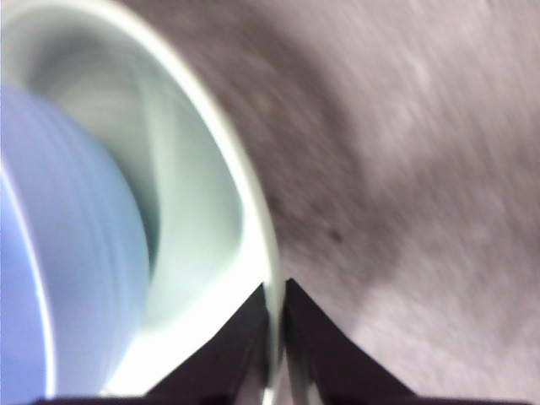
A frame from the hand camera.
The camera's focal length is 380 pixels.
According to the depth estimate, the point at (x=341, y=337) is 8.6 cm from the camera.
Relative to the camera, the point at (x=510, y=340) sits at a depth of 11.2 cm.
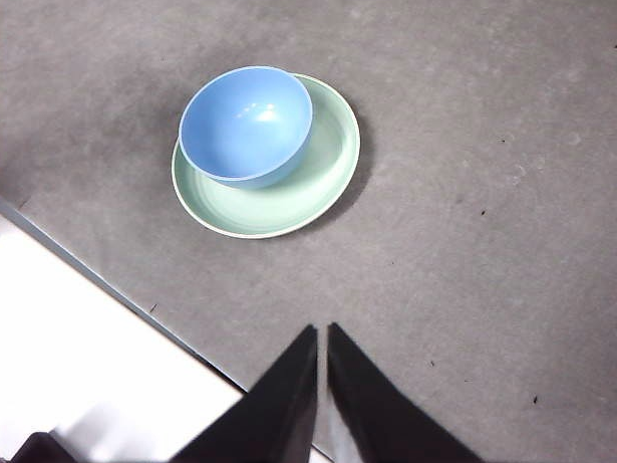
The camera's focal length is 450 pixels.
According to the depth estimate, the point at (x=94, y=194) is 51.9 cm from the camera.
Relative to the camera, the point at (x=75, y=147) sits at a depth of 55.2 cm.
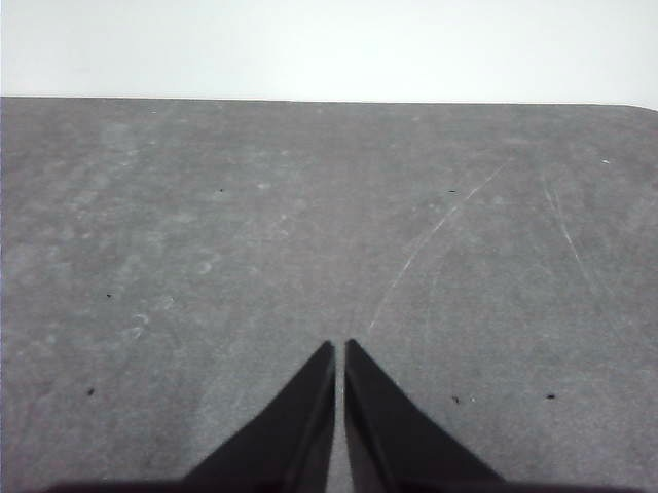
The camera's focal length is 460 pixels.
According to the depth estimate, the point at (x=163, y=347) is 28.0 cm from the camera.
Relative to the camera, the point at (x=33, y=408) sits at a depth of 24.1 cm.
